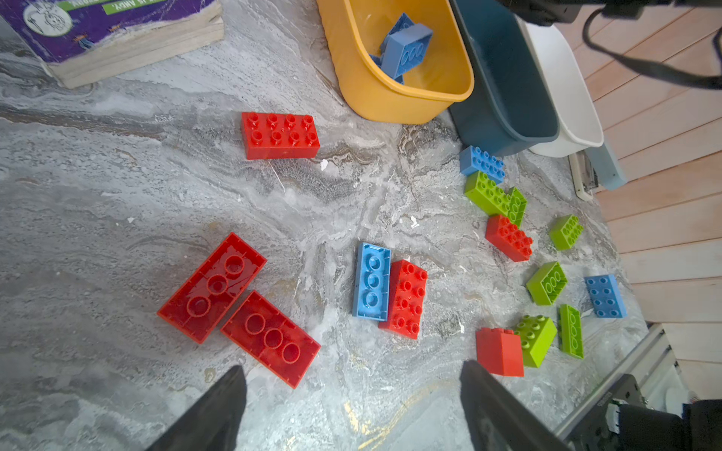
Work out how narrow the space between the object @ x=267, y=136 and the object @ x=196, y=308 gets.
68 mm
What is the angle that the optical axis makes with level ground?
57°
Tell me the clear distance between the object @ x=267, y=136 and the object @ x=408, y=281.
124 mm
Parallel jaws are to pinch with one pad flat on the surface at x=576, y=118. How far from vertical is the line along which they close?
85°
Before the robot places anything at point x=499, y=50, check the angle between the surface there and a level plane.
83°
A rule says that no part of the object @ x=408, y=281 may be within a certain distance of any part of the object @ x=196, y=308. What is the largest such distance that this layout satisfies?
112 mm
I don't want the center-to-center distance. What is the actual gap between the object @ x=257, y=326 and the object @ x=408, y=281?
62 mm
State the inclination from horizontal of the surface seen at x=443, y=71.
85°
